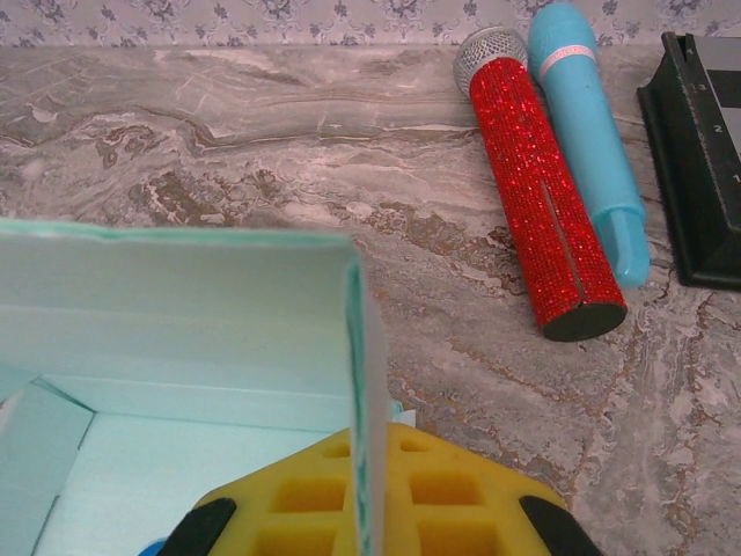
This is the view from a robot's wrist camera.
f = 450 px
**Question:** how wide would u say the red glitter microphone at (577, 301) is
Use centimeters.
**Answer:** 3.7 centimeters.

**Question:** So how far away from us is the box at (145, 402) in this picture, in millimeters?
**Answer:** 170 millimeters.

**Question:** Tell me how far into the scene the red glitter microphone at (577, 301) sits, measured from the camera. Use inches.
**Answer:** 7.6 inches.

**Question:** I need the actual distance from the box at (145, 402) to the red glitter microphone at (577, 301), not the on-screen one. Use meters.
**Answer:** 0.179 meters.

